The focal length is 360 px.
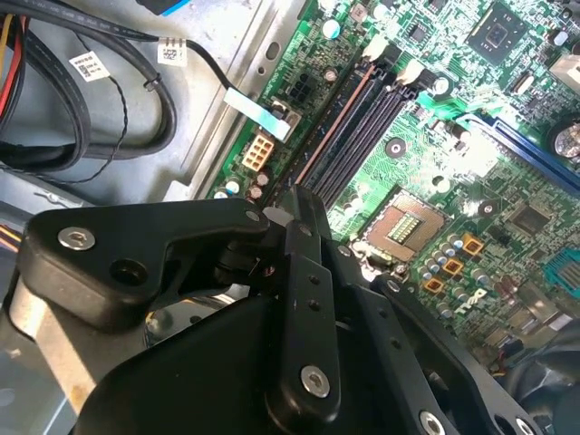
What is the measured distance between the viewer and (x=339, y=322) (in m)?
0.092

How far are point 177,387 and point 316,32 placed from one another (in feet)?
0.560

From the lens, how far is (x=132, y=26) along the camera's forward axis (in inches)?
7.25

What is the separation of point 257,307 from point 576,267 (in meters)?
0.244

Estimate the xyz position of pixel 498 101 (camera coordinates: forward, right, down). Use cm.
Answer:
(19.3, 11.4, -6.3)

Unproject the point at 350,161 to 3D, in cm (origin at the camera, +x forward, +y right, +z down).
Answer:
(20.2, 3.4, -3.1)

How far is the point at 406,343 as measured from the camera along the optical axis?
84mm

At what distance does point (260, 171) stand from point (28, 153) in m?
0.125

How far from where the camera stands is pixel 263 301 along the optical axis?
88mm

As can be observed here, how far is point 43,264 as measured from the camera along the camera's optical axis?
0.206ft

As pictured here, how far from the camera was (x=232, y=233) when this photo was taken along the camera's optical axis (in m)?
0.100

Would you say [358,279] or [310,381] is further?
[358,279]

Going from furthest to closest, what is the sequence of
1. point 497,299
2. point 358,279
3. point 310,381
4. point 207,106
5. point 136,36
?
point 497,299 > point 207,106 > point 136,36 > point 358,279 > point 310,381

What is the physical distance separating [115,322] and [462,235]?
0.725ft

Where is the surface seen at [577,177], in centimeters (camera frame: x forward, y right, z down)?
(21.0, 17.1, -2.4)

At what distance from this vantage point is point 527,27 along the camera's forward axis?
0.576 feet

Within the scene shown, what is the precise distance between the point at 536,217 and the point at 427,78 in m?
0.126

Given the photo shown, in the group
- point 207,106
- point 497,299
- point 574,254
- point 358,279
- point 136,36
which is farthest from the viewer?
point 497,299

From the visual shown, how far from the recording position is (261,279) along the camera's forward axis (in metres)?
0.110

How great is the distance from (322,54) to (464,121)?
3.42 inches

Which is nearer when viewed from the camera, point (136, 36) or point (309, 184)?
point (136, 36)

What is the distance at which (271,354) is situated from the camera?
7.0cm
